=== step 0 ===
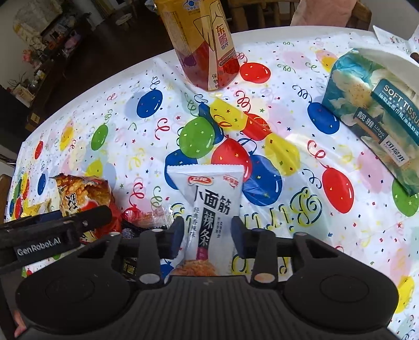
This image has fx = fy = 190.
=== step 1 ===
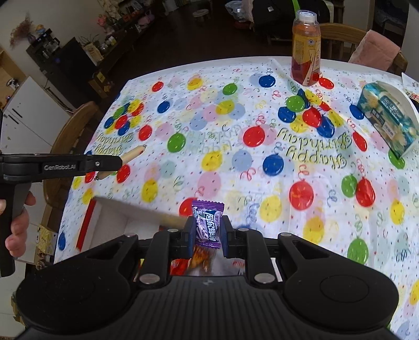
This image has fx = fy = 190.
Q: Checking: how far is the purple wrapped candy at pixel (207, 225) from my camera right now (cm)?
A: 14.5 centimeters
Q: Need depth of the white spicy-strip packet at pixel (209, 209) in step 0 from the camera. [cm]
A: 13.9 centimeters
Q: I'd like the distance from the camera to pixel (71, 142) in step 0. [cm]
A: 29.2 centimeters
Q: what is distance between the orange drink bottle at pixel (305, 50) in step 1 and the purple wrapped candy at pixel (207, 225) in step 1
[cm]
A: 40.2 centimeters
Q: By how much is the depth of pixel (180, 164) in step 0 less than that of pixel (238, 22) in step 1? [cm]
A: 166.4 centimeters
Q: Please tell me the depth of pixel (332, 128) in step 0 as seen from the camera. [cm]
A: 18.3 centimeters
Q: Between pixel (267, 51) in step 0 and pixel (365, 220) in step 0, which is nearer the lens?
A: pixel (365, 220) in step 0
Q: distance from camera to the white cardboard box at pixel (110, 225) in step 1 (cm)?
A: 32.4 centimeters
